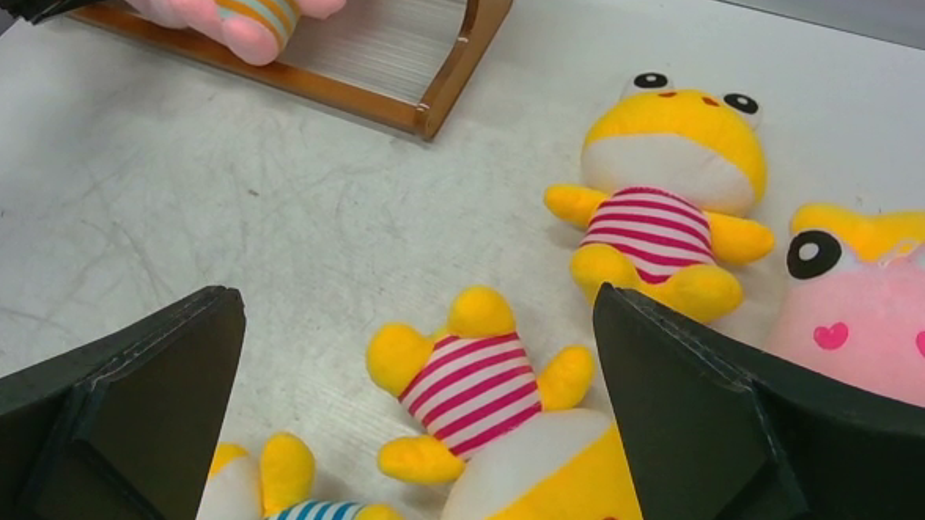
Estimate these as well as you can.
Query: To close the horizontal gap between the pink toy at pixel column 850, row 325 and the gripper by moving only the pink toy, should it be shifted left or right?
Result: left
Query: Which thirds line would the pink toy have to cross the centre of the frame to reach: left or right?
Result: left
